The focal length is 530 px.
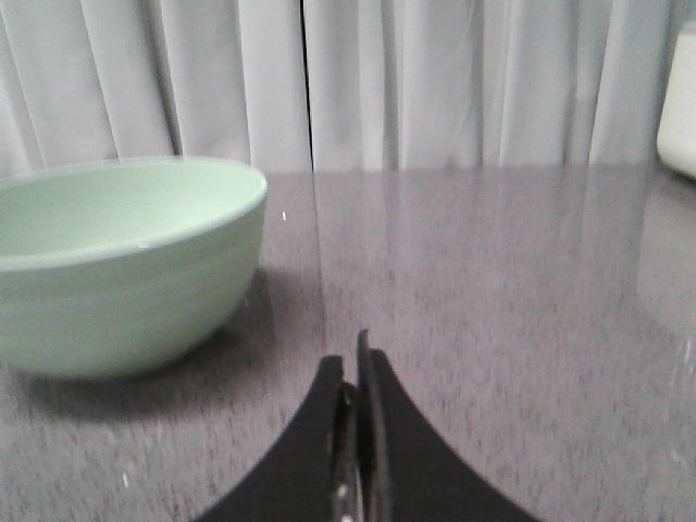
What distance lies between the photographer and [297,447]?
7.8 centimetres

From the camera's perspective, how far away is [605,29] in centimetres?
65.5

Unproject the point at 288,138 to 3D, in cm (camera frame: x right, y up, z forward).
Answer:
(-7.9, 15.5, 75.8)

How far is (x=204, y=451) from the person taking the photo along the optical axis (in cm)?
25.5

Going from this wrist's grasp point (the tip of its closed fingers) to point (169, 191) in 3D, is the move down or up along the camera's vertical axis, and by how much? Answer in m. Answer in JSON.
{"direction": "up", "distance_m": 0.075}

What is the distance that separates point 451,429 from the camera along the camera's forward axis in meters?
0.261

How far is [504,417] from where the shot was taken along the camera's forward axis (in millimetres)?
268

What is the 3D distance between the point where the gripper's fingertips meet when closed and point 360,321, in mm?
244

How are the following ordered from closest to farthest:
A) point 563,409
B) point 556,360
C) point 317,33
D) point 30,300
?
point 30,300, point 563,409, point 556,360, point 317,33

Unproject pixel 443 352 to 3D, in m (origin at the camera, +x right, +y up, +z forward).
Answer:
(0.059, -0.063, 0.322)

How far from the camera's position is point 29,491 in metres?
0.238

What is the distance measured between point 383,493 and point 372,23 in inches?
26.77

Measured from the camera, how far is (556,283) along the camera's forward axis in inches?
15.77

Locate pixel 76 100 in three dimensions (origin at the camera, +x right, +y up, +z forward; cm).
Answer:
(-37.5, 20.7, 75.6)

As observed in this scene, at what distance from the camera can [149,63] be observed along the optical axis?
73.4 cm

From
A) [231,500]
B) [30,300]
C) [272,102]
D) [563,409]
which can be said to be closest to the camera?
[231,500]

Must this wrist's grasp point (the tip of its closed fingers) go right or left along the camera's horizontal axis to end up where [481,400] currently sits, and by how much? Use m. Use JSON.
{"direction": "right", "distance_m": 0.068}

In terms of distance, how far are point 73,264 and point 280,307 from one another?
17.1cm

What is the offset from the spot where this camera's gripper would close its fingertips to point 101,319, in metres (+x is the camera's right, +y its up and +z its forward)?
(-0.115, -0.001, 0.133)

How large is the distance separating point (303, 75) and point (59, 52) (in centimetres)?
33.2

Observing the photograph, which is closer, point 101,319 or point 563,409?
point 101,319

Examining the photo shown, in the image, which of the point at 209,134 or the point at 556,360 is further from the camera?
the point at 209,134

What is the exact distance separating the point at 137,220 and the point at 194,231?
7.06 inches

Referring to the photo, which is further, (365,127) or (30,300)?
(365,127)

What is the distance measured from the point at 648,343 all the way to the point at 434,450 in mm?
299

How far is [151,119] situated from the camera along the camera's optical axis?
759 mm

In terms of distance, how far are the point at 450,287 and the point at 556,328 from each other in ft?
0.274
